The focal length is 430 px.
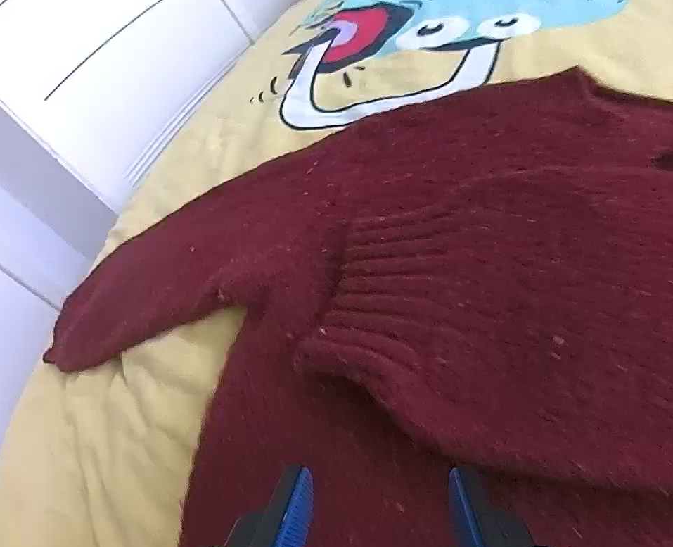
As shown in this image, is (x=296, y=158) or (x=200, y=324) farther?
(x=296, y=158)

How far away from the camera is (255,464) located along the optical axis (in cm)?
18.9

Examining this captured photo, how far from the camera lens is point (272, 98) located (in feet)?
1.67

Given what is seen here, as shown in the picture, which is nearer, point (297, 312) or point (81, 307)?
point (297, 312)

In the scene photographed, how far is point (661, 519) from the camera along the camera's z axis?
0.10m

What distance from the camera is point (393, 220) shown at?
0.770ft

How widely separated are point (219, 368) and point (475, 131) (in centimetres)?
21.2

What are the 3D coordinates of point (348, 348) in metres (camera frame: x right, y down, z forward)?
(0.005, 0.035, 0.199)

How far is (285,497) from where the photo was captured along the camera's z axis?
0.305 feet

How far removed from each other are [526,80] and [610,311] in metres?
0.18

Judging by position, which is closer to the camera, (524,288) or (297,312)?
(524,288)

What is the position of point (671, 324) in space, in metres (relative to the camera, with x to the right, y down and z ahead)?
(0.131, 0.014, 0.133)

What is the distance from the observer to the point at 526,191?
0.665ft

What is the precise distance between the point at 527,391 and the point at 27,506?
0.49m

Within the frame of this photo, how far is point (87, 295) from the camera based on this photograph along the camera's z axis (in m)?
0.45

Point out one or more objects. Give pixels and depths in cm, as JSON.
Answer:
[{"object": "dark red knitted sweater", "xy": [639, 331], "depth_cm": 13.9}, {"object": "ribbed cuff", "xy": [372, 296], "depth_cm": 21.2}]

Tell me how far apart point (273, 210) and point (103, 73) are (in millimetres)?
895

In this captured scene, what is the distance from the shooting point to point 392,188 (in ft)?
0.83
